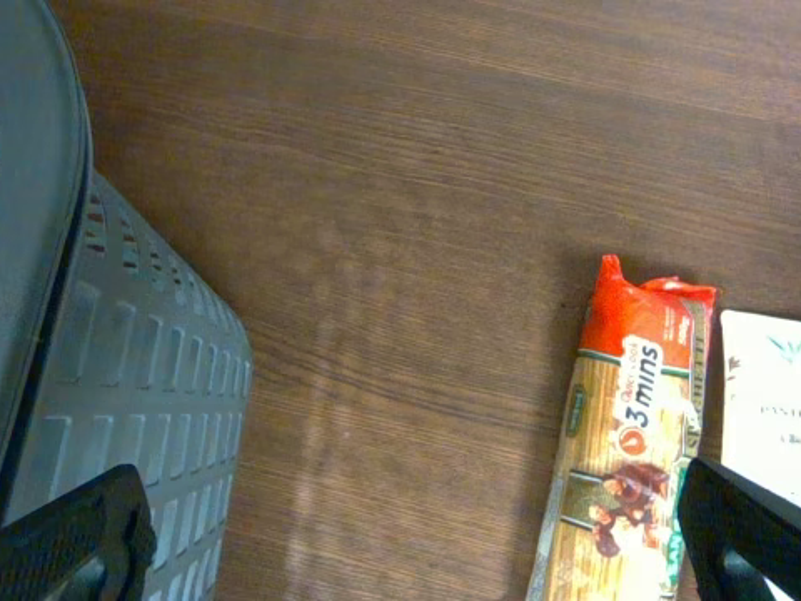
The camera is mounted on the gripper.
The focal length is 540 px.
1. Tell me how far the end effector's fingertips are from the grey perforated basket located at (2, 403). I need it in cm. Digits only.
7.0
